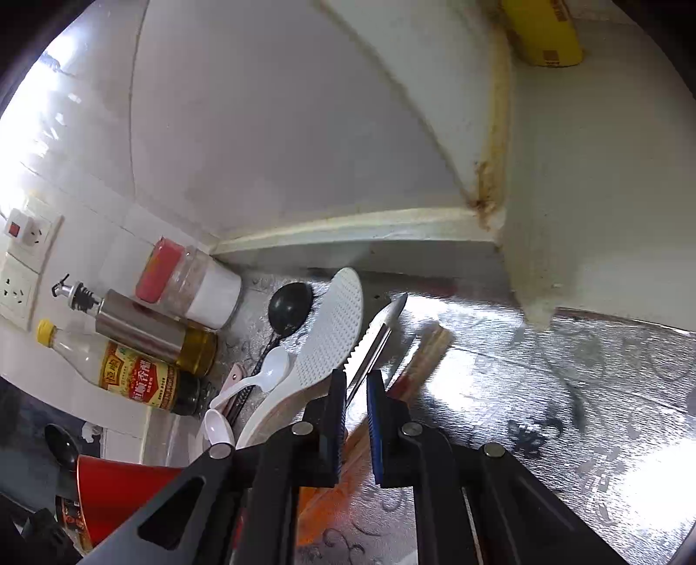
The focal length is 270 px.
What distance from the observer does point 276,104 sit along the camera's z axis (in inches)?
2.80

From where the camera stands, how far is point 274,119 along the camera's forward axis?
0.259 feet

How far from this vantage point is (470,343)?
124 millimetres

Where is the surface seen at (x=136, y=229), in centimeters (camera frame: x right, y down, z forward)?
(-30.3, -10.7, 27.4)

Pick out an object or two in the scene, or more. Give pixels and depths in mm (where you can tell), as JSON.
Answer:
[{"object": "white ledge", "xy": [543, 260], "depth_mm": 113}, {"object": "red-lidded jar", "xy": [191, 286], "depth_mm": 274}, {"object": "black ladle", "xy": [289, 308], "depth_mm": 214}, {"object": "sauce bottle", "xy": [122, 370]}, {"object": "serrated steel knife", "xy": [378, 330], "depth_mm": 135}, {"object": "steel oil dispenser", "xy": [144, 326], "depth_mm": 251}]

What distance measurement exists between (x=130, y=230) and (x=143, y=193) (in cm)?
9.2

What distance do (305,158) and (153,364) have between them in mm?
316

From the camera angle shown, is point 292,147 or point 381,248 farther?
point 381,248

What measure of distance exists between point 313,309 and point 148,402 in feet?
0.860

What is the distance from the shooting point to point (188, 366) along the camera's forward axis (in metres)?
0.293

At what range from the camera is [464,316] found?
0.131 m

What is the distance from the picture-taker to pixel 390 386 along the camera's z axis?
139mm

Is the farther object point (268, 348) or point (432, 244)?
point (268, 348)

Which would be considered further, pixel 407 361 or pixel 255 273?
pixel 255 273

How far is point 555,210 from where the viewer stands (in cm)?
11.4

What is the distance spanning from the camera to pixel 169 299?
0.270 metres

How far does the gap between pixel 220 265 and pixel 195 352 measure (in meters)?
0.116

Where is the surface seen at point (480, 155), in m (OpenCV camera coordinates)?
(0.051, -0.060, 0.086)
